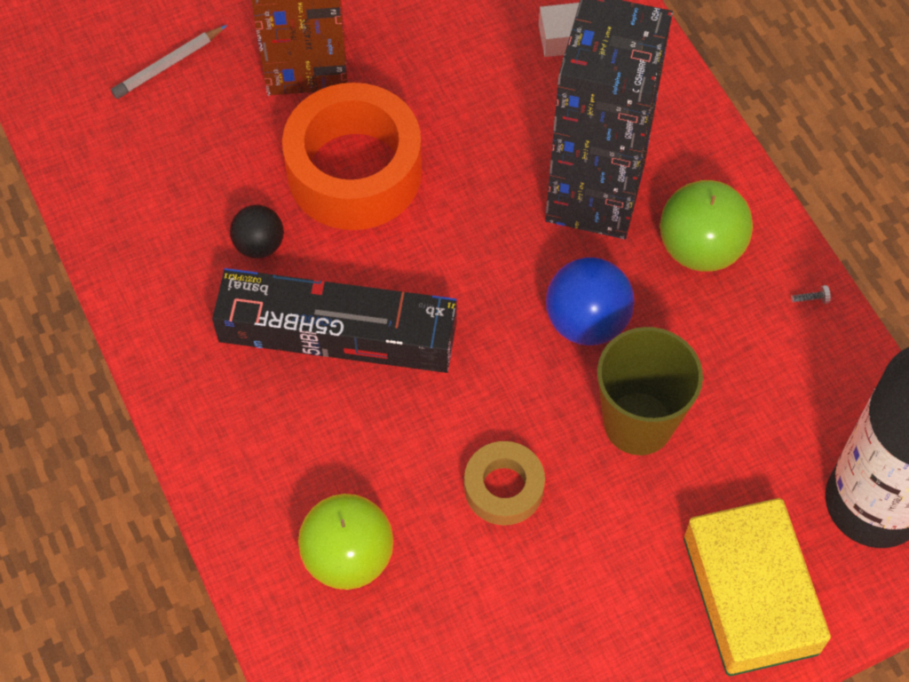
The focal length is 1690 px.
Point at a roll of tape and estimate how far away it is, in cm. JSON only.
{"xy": [508, 460], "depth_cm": 125.8}
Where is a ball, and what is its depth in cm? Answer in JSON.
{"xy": [589, 301], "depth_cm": 126.4}
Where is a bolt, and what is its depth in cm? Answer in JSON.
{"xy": [814, 296], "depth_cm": 132.8}
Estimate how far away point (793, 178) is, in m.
2.211
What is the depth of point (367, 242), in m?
1.361
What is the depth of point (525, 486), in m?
1.245
